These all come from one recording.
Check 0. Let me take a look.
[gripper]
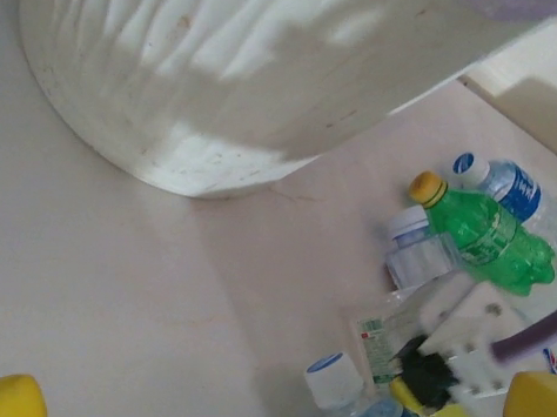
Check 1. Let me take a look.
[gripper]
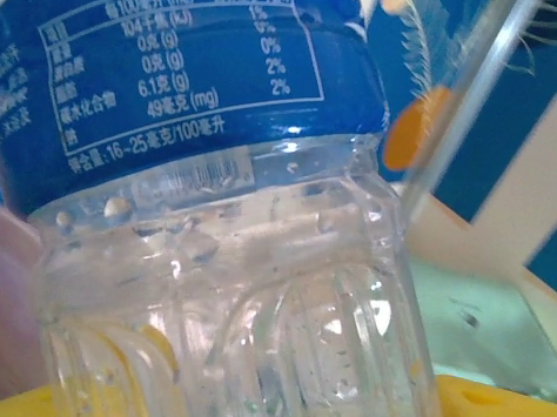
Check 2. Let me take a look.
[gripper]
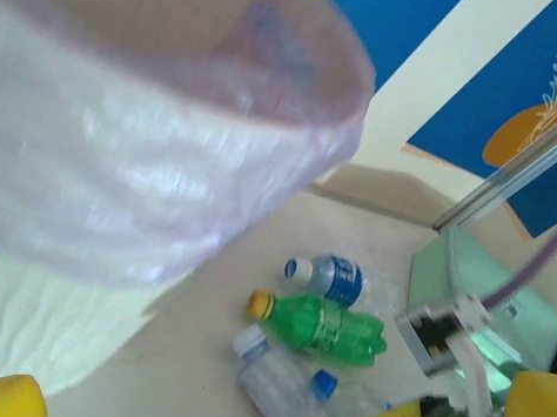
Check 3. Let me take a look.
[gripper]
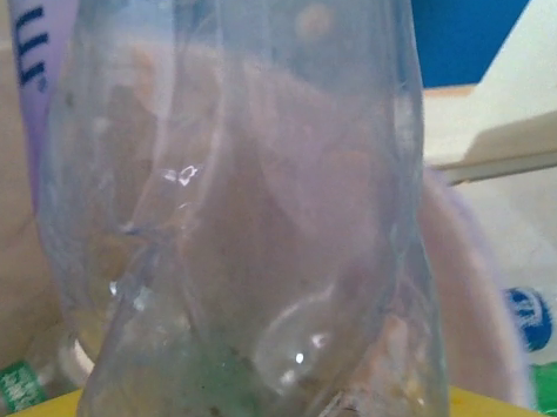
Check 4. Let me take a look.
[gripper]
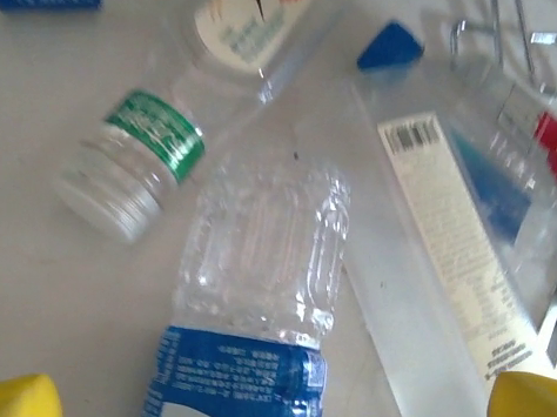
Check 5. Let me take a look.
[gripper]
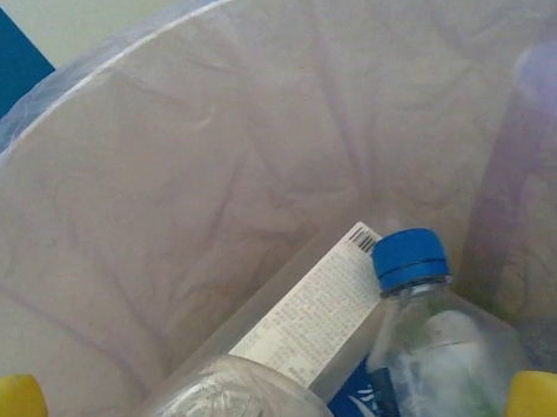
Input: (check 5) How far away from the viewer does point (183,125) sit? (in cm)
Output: It's 19.9 cm away.
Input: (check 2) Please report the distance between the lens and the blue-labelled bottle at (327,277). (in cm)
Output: Approximately 54.2 cm.
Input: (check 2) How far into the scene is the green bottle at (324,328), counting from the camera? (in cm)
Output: 48.3 cm.
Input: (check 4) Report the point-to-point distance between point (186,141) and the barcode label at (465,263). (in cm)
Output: About 12.3 cm apart.
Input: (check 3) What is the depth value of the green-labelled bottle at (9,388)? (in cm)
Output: Somewhere near 26.8 cm.
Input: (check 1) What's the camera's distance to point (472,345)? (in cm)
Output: I'd estimate 62.2 cm.
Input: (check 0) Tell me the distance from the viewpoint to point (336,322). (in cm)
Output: Its depth is about 33.6 cm.
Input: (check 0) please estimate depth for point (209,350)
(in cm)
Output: The depth is 26.9 cm.
